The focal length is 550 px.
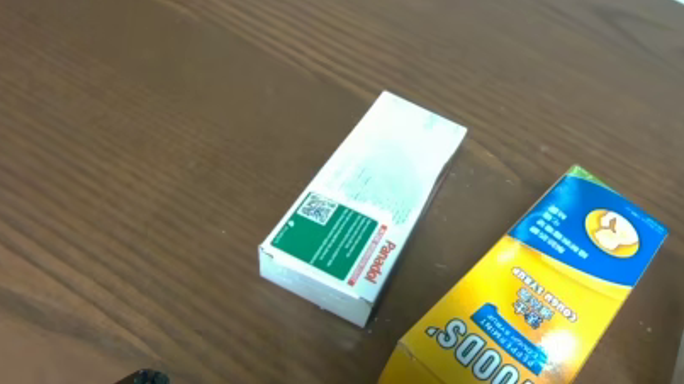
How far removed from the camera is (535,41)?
40.6 centimetres

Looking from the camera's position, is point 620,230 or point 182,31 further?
point 182,31

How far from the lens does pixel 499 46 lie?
15.47 inches

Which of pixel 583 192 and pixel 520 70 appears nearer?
pixel 583 192

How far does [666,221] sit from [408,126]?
0.552 feet

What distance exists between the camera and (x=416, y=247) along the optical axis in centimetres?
27.0

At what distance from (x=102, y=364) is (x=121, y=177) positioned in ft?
0.297

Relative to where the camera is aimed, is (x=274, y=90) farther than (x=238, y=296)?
Yes

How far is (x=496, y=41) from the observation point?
39.7 centimetres

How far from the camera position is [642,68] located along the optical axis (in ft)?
1.338

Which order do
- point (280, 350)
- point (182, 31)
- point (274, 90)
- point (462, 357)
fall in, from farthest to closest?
point (182, 31)
point (274, 90)
point (280, 350)
point (462, 357)

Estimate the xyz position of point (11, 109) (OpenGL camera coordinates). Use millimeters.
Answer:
(-156, 39, -288)

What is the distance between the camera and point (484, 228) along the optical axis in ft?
0.928

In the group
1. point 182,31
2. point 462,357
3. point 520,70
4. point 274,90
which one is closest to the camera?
point 462,357

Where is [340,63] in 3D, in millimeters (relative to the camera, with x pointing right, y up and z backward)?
(0, 80, -352)

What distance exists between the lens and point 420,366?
0.189 metres

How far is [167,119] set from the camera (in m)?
0.299

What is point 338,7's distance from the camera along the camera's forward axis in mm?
390

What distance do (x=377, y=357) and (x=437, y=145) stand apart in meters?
0.109

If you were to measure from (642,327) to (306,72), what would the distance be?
0.236 metres

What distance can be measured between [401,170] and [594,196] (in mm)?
93

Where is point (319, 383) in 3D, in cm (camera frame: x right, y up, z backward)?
(-0.8, -7.6, -22.1)

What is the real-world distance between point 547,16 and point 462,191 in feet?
0.729
